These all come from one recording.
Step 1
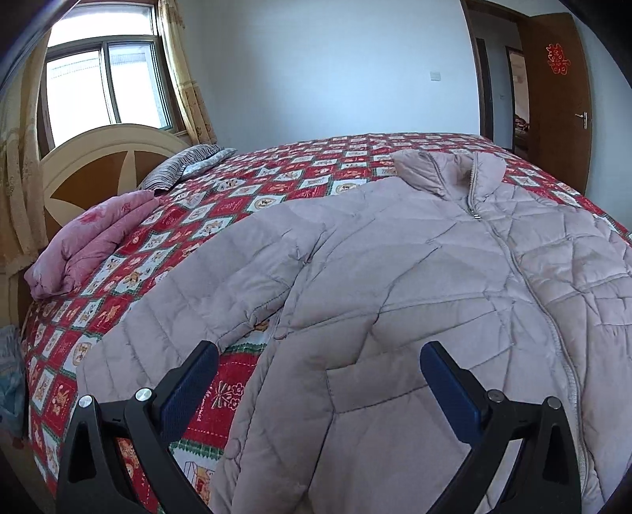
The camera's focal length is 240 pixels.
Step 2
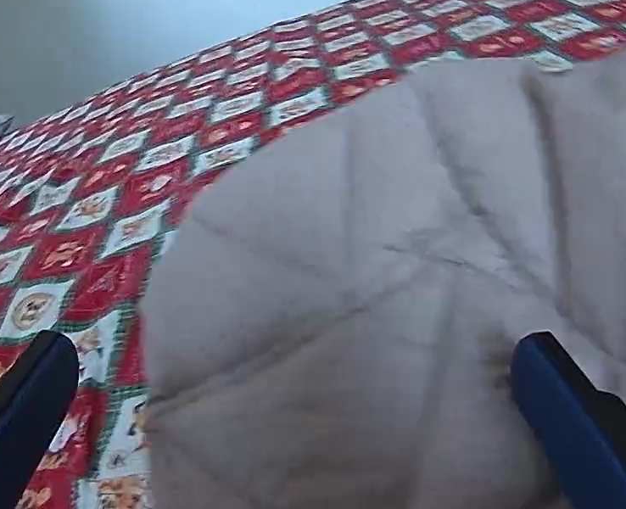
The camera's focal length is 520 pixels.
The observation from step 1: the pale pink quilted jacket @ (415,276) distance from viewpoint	19 centimeters
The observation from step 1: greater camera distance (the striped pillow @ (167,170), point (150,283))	the striped pillow @ (167,170)
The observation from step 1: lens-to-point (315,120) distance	194 centimeters
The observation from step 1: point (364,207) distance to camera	34 centimeters
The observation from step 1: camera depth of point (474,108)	154 centimeters
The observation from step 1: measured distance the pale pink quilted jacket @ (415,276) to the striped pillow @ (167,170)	132 centimeters
